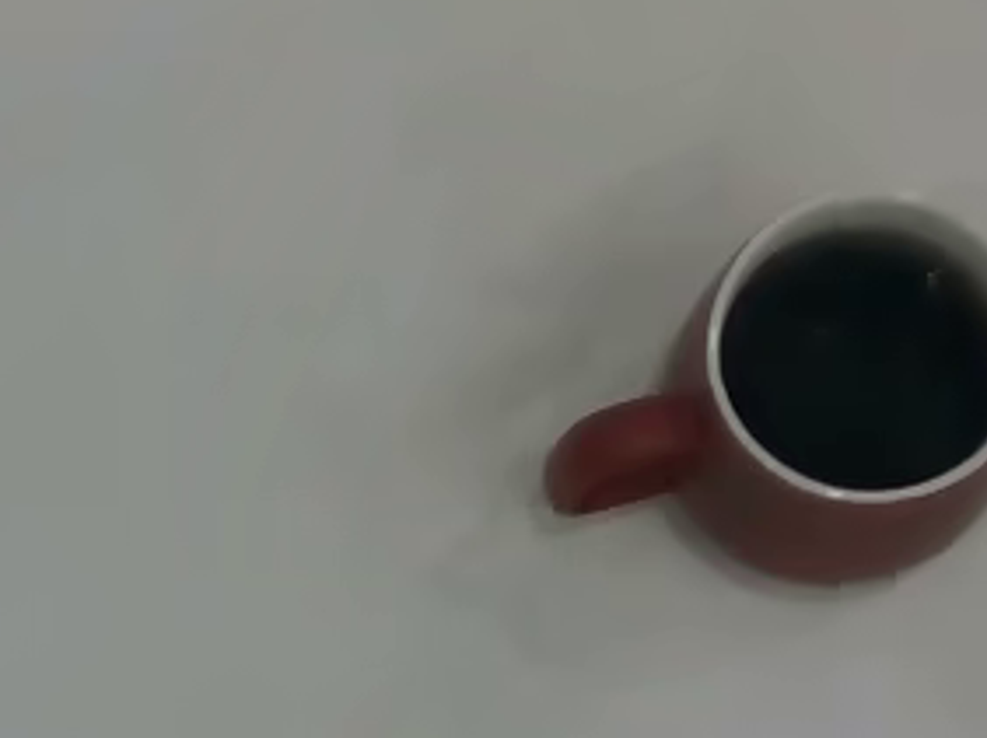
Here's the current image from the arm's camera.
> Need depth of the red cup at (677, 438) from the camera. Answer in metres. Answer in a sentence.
In this image, the depth of the red cup at (677, 438) is roughly 0.560 metres.
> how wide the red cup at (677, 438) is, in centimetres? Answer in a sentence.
From the image, the width of the red cup at (677, 438) is estimated at 10.4 centimetres.
